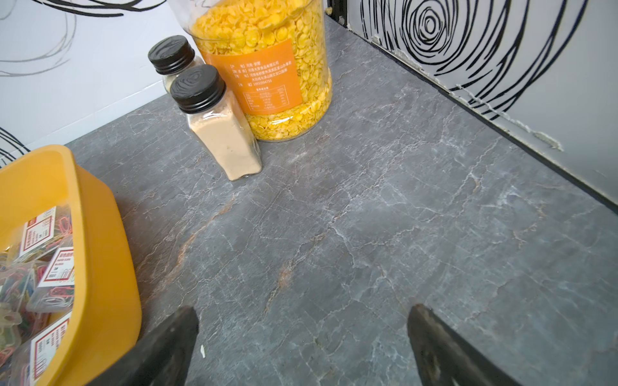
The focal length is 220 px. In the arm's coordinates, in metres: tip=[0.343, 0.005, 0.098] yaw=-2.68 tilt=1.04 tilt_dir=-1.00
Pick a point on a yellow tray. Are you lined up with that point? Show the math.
Yellow tray: pixel (91, 353)
Spot straight below the gripper: (324, 327)
Gap right in the image ≈ -0.153 m
Gap up in the image ≈ -0.016 m
Image right, in the arm's axes = (cos(yaw), sin(yaw)) = (cos(-2.68), sin(-2.68)) = (-0.895, -0.445)
Image up, in the arm's axes = (-sin(yaw), cos(yaw)) = (0.445, -0.895)
Move = gap right × image right + gap up × image up = -0.153 × (-0.895, -0.445) + (-0.016) × (0.445, -0.895) = (0.130, 0.082) m
Target = tip + move = (0.343, 0.005) + (0.130, 0.082) = (0.473, 0.087) m
Distance to move = √(0.130² + 0.082²) = 0.154 m
Lined up (within 0.02 m)? 0.154 ≥ 0.02, so no
